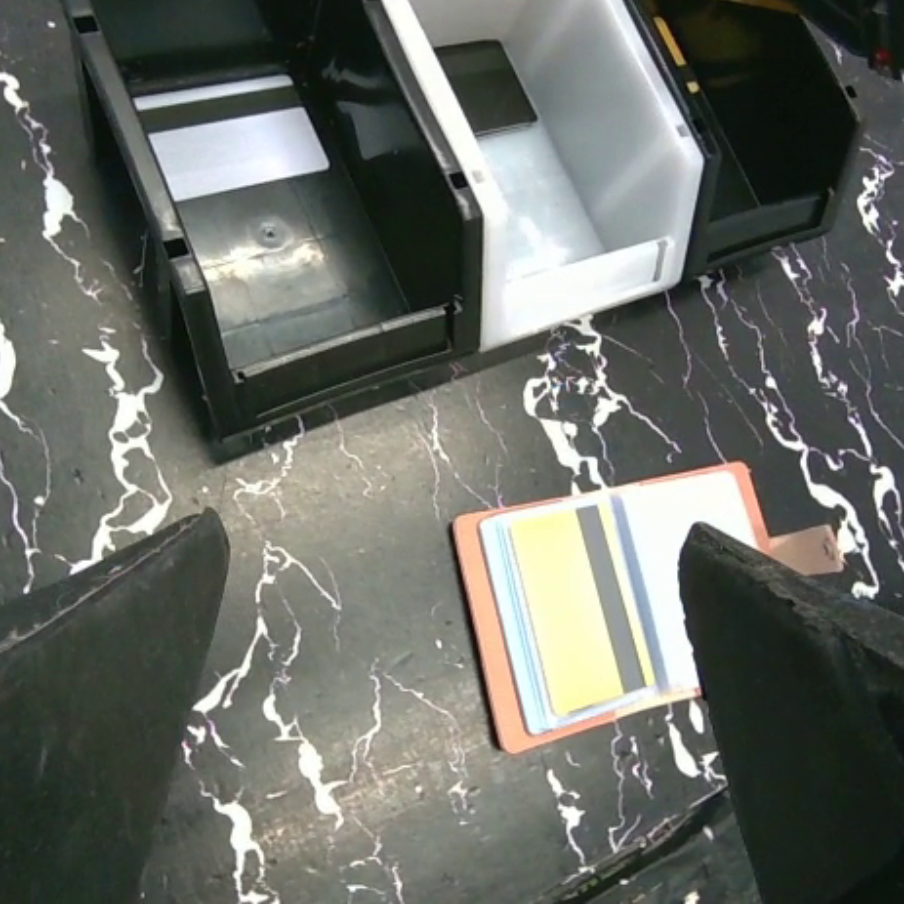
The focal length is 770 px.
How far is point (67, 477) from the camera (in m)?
0.298
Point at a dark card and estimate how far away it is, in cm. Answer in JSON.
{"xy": [493, 88], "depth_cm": 41.3}
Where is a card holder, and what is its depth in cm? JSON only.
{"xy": [479, 621], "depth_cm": 33.2}
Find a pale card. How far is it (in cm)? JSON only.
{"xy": [239, 153], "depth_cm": 35.6}
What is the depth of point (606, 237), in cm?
40.9
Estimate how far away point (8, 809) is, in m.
0.079
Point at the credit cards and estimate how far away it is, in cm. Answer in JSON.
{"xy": [619, 621], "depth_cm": 34.9}
